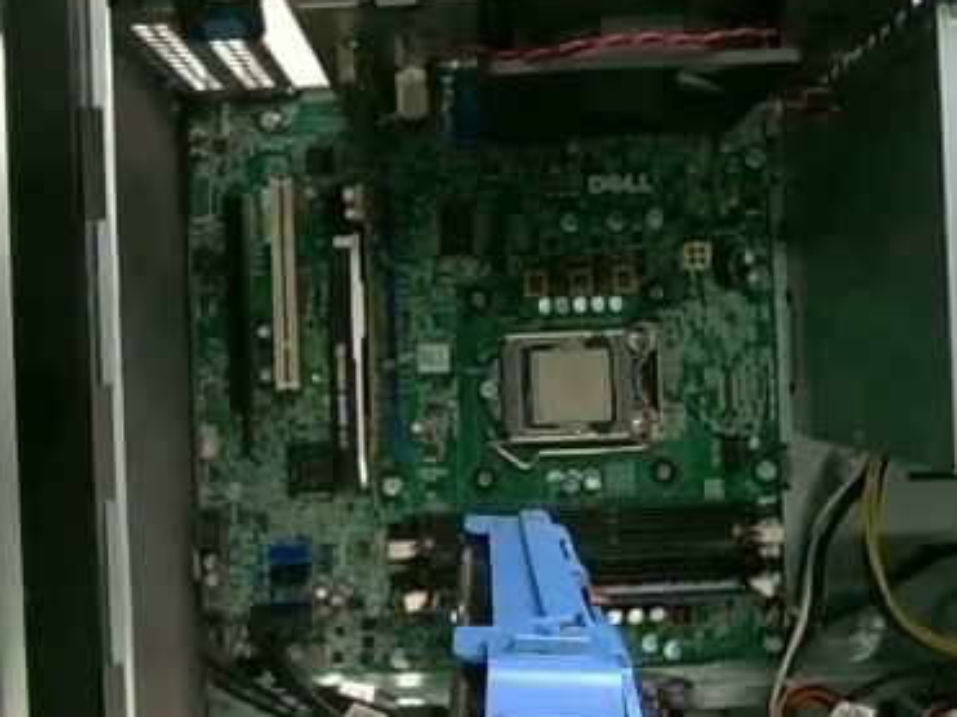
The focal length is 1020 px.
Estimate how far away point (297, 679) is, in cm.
36.7
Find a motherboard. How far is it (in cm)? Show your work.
Location: (457, 318)
Edges: (197, 386), (777, 372)
Size in pixels = sqrt((777 - 197)^2 + (386 - 372)^2) = 580 px
Physical size: about 24.3 cm
Distance = focal length * physical size / size in pixels = 1020 * 24.3 / 580 = 42.7 cm
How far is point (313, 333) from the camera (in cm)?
42.6
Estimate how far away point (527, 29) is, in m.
0.29
